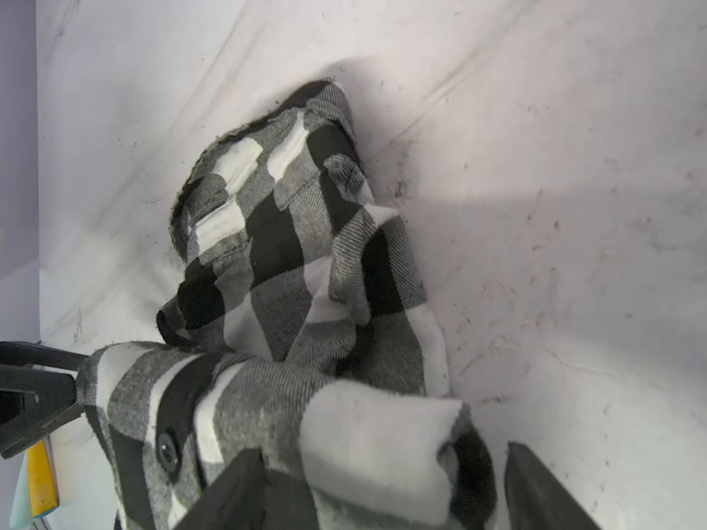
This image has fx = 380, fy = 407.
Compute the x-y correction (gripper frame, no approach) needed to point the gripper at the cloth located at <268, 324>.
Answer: 53 mm to the left; 26 mm down.
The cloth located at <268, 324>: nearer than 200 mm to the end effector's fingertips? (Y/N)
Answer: Y.
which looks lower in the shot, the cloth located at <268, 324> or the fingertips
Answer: The fingertips.
